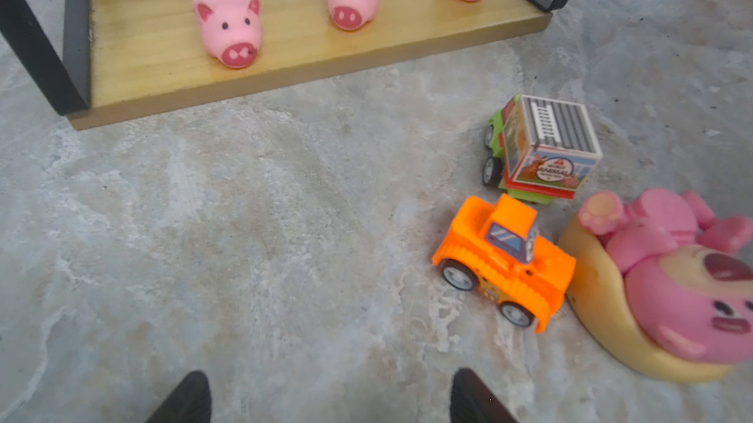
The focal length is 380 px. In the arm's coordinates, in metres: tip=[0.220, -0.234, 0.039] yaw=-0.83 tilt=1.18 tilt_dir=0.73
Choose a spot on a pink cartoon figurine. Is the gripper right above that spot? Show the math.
Pink cartoon figurine: at (225, 8)
Where the gripper would land: (324, 416)
Gap right in the image ≈ -0.050 m
Gap up in the image ≈ 0.154 m
Image right, in the arm's axes = (cos(yaw), sin(yaw)) = (cos(-0.83), sin(-0.83)) = (0.675, -0.738)
Image up, in the arm's axes = (-sin(yaw), cos(yaw)) = (0.738, 0.675)
Move = gap right · image right + gap up · image up = -0.050 · (0.675, -0.738) + 0.154 · (0.738, 0.675) = (0.080, 0.141) m
Target = tip + move = (0.220, -0.234) + (0.080, 0.141) = (0.300, -0.093) m
Length of the move = √(0.080² + 0.141²) = 0.162 m
Lined up (within 0.02 m)? 0.162 ≥ 0.02, so no
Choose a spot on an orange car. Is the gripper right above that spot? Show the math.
Orange car: at (493, 252)
Where the gripper would land: (324, 416)
Gap right in the image ≈ 0.058 m
Gap up in the image ≈ 0.041 m
Image right, in the arm's axes = (cos(yaw), sin(yaw)) = (cos(-0.83), sin(-0.83)) = (0.675, -0.738)
Image up, in the arm's axes = (-sin(yaw), cos(yaw)) = (0.738, 0.675)
Move = gap right · image right + gap up · image up = 0.058 · (0.675, -0.738) + 0.041 · (0.738, 0.675) = (0.069, -0.015) m
Target = tip + move = (0.220, -0.234) + (0.069, -0.015) = (0.289, -0.249) m
Length of the move = √(0.069² + (-0.015)²) = 0.071 m
Lined up (within 0.02 m)? 0.071 ≥ 0.02, so no
